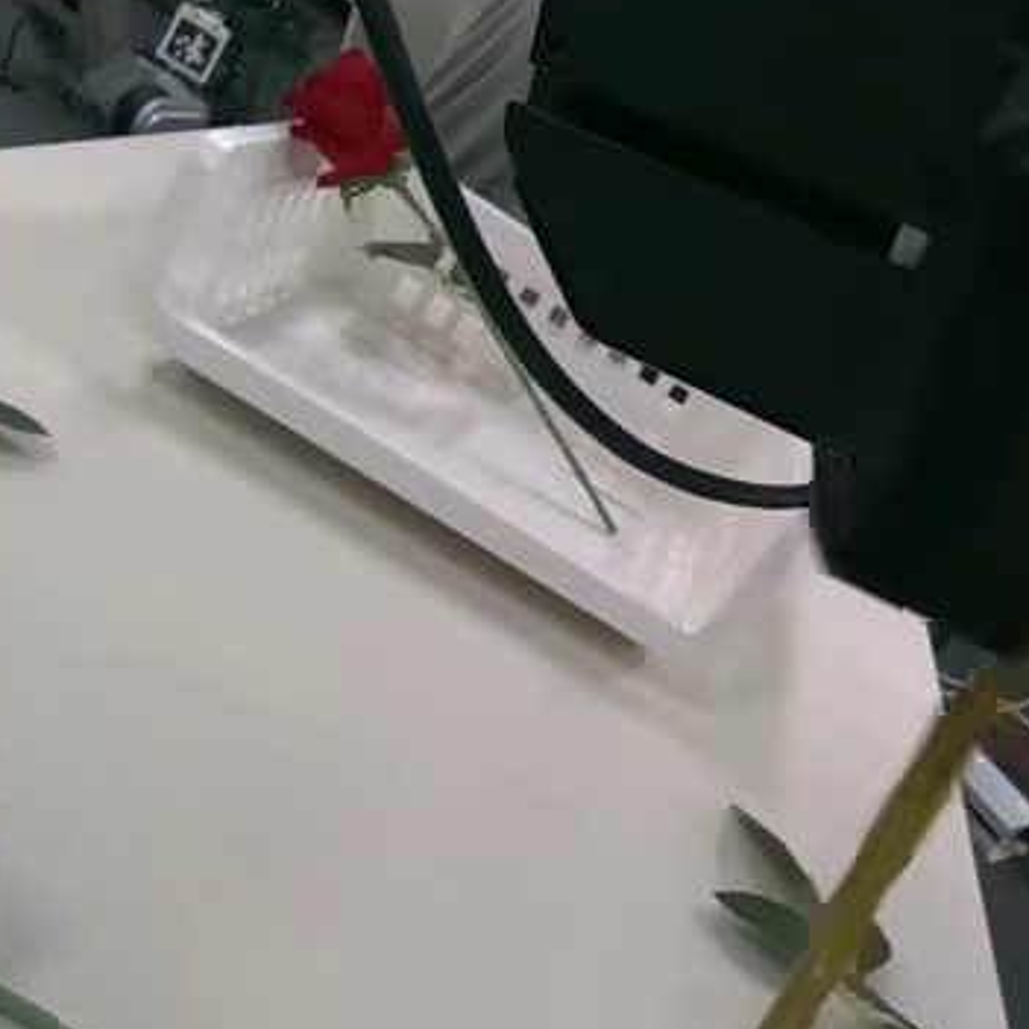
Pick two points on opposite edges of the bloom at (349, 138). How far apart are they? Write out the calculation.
Physical size ≈ 6.0 cm
Endpoints: (325, 71), (364, 179)
Size in pixels = sqrt((364 - 325)^2 + (179 - 71)^2) = 115 px
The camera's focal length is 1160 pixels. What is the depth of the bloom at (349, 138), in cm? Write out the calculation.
Depth = focal length * physical size / size in pixels = 1160 * 6.0 / 115 = 60.5 cm
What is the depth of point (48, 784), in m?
0.364
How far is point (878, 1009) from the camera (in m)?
0.506
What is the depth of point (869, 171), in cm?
10.6
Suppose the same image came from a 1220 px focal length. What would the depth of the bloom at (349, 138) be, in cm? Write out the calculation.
Depth = focal length * physical size / size in pixels = 1220 * 6.0 / 115 = 63.7 cm
